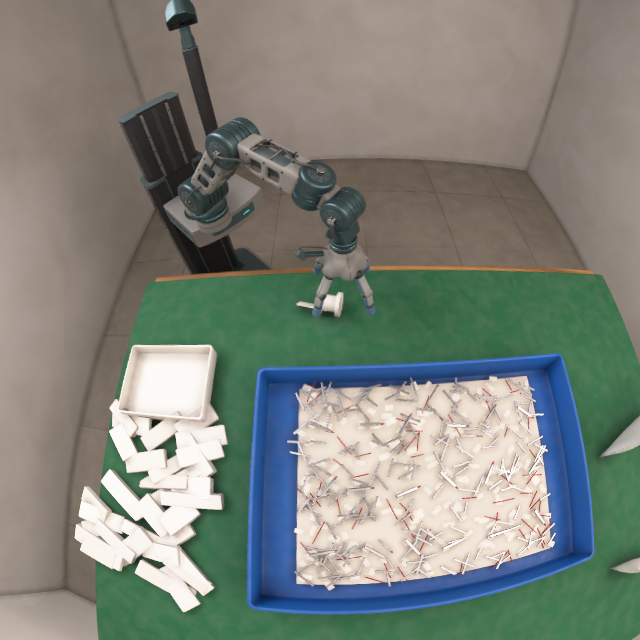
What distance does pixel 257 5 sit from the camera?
4.688 ft

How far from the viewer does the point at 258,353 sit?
33.38 inches

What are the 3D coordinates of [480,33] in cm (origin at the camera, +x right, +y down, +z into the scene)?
(115.3, -205.8, 149.4)

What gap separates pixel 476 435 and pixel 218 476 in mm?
614

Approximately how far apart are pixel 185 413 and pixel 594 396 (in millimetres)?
1152

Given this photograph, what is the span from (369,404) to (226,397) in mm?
356

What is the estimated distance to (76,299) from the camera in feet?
5.03

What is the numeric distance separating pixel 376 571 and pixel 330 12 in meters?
2.76

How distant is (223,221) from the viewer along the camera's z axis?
0.91 meters

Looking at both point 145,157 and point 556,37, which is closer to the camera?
point 145,157

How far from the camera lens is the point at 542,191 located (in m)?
2.29

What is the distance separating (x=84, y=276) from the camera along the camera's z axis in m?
1.60

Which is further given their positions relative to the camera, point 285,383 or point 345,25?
point 345,25

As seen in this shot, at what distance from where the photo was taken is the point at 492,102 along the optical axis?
1.98 m

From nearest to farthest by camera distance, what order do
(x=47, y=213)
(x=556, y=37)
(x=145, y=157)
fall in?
(x=145, y=157) → (x=47, y=213) → (x=556, y=37)

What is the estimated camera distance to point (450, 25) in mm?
1489

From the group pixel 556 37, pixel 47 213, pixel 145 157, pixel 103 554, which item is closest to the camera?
pixel 103 554

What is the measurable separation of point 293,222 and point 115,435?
1797mm

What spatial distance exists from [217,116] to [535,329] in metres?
2.61

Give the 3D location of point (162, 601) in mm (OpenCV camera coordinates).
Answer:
(-377, 674, 508)

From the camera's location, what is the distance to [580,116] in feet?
5.05

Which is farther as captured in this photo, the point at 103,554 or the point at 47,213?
the point at 47,213

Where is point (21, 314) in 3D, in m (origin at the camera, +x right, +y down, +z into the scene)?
(-1.440, -0.027, 1.108)
